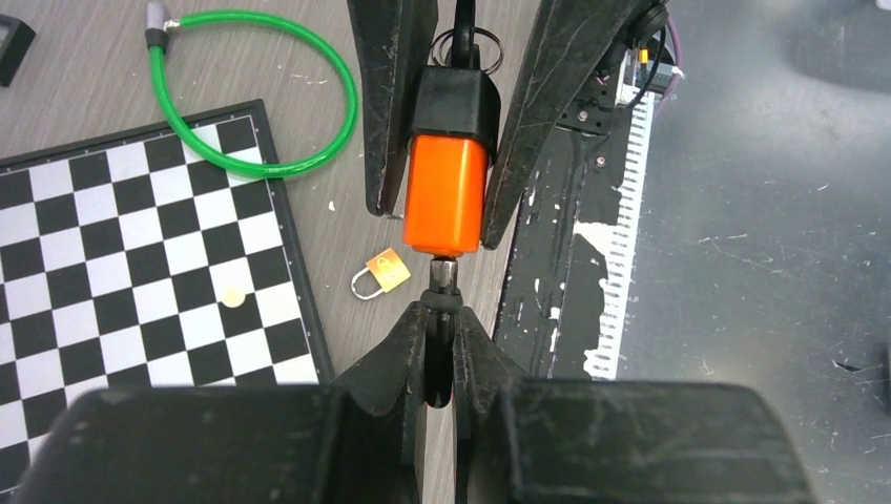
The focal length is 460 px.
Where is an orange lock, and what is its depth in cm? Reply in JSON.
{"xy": [450, 158], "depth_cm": 10.4}
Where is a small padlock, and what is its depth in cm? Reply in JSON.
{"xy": [385, 265], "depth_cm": 45.5}
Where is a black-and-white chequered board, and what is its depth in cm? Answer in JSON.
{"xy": [140, 233], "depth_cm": 43.2}
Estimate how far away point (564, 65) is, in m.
0.095
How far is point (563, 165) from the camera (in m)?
0.501
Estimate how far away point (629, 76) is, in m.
0.528
